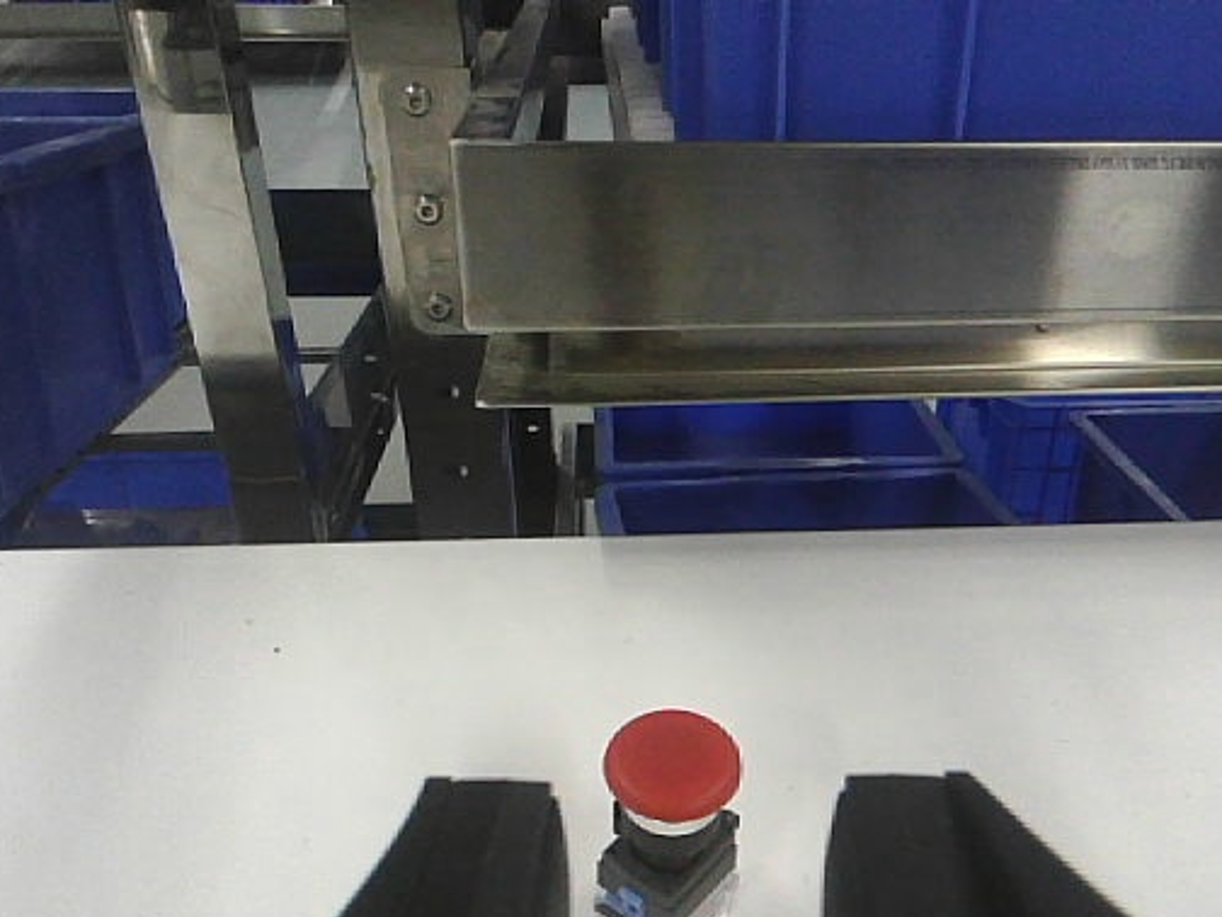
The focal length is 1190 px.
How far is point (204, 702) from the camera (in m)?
0.442
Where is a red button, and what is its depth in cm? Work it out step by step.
Pixel: (670, 765)
Edges: (604, 765), (740, 765)
Size in the image = 740 - 604 = 136 px
True size ≈ 3.7 cm
Distance = focal length · true size / size in the image = 1190 · 3.7 / 136 = 32.4 cm
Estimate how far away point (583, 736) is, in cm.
43.7
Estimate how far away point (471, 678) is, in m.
0.457
